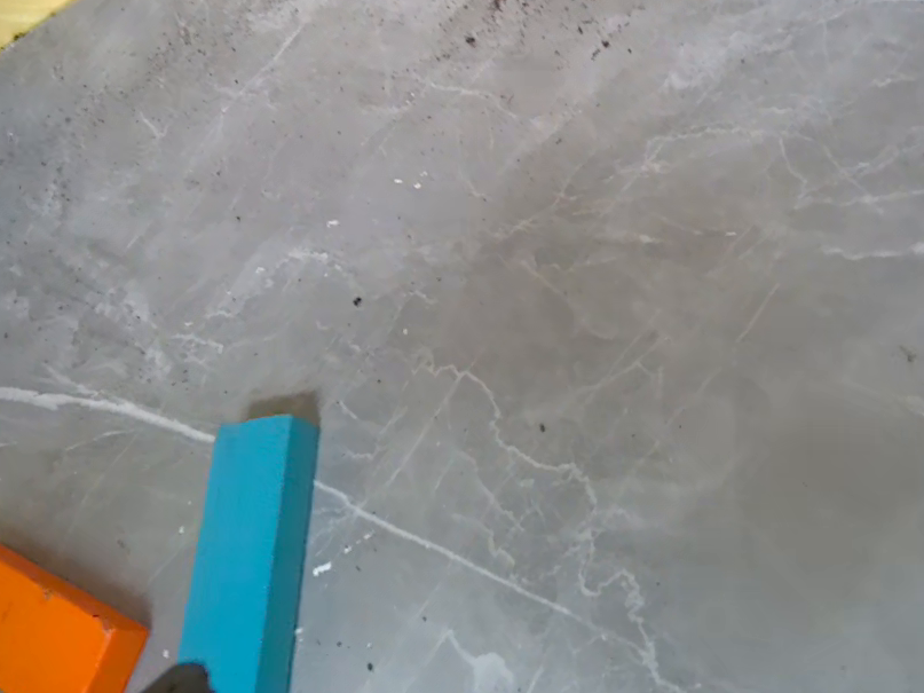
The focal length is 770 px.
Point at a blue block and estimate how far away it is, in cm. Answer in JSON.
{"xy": [249, 587], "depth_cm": 22.2}
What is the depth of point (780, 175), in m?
0.232
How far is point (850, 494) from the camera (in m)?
0.190
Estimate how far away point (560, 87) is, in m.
0.278
